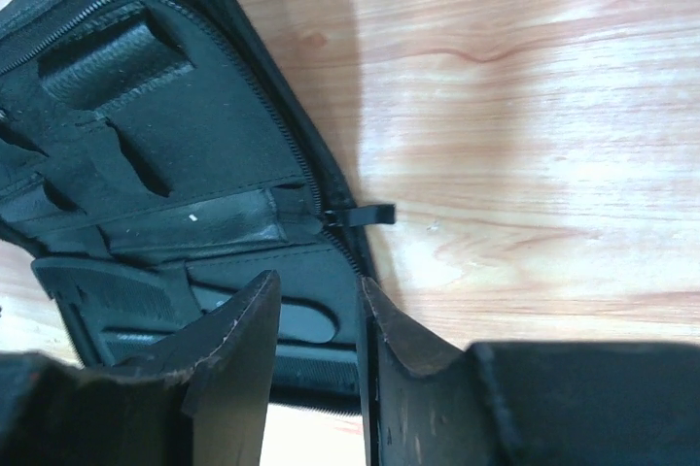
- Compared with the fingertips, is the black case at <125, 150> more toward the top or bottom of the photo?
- top
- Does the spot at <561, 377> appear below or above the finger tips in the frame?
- below
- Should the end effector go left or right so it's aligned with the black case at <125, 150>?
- left
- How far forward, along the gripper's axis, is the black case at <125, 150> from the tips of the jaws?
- 5.8 cm
